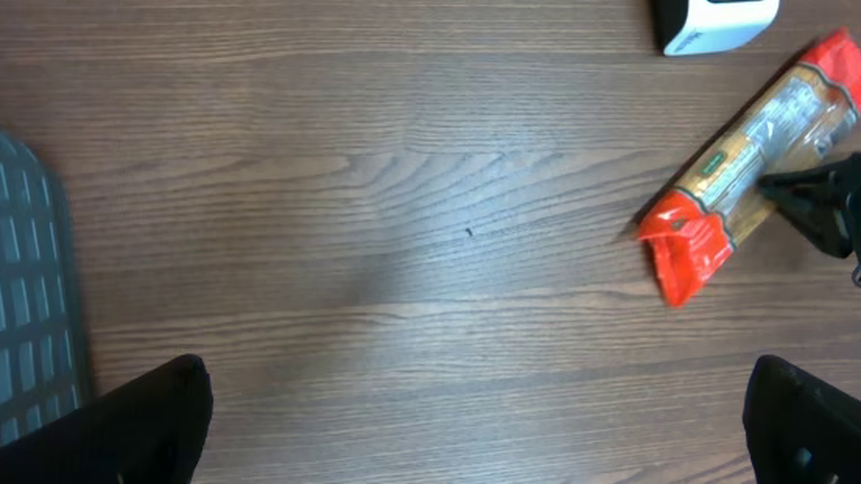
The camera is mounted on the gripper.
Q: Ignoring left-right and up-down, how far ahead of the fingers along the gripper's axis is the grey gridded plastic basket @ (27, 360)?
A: 5.7 in
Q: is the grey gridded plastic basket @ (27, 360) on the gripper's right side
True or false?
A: False
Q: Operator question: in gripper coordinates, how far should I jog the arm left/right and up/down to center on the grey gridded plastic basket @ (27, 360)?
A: Left: 9.8 in, then down: 5.2 in
